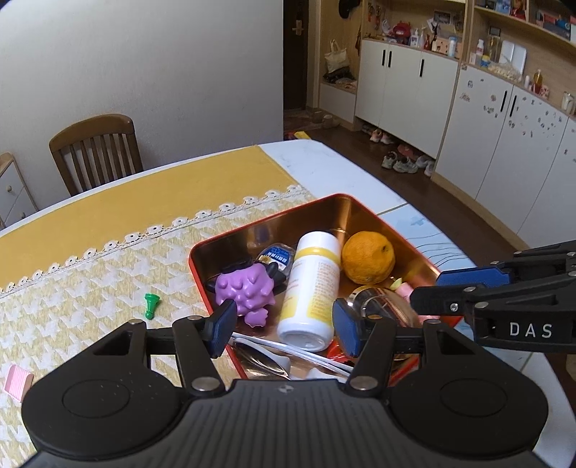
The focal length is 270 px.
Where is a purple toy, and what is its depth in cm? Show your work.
Location: (251, 286)
Endpoints: (215, 298), (273, 293)
Apparent size = sqrt((273 - 215)**2 + (298 - 293)**2) = 58 px
Physical size ~ 4.9 cm
Depth = focal length * physical size / apparent size = 270 * 4.9 / 58 = 22.8 cm
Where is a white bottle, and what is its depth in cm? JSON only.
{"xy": [305, 325], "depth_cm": 18.9}
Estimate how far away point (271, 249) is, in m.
0.282
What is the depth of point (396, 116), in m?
1.946
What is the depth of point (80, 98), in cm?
72.3
